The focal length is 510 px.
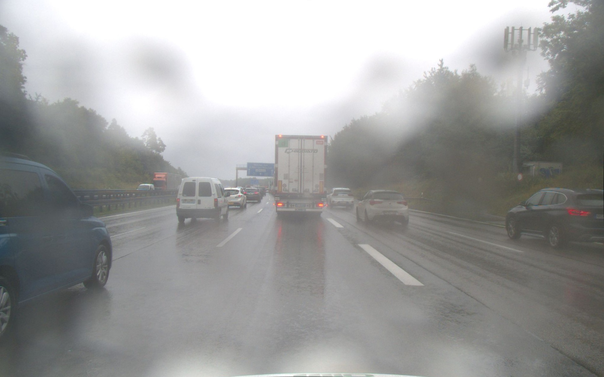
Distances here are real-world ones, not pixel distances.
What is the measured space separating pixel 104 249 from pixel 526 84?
59.6m

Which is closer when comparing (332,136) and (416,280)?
(416,280)

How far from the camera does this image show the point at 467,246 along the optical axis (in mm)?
13953

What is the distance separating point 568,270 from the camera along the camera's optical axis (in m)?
9.75

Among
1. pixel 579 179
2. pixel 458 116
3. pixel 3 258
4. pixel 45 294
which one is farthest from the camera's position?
pixel 458 116

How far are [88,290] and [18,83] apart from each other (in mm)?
84033

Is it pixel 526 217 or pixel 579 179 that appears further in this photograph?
pixel 579 179

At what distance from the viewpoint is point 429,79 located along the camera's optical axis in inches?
3026

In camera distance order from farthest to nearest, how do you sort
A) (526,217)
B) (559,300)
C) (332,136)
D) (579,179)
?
(579,179)
(332,136)
(526,217)
(559,300)

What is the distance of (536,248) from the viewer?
43.8ft

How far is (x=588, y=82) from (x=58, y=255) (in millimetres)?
37147

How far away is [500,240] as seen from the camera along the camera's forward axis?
50.6 feet

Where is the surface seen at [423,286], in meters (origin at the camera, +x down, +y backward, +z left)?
(1.56, -8.25, -1.90)

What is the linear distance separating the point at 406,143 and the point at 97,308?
7445 centimetres

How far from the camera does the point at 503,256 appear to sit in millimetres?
11962

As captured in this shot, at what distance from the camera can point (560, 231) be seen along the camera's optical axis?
13.6 metres

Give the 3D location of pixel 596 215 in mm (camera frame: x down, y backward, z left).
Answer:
(706, -12376, -7066)

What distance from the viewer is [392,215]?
1997 cm

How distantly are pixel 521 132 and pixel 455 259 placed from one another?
2468 inches

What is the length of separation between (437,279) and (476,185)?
167 feet

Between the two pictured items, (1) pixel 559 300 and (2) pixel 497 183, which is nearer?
(1) pixel 559 300

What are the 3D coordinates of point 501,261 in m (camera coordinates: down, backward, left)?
(1.52, -10.61, -4.06)

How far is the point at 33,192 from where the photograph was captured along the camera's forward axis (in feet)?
18.5
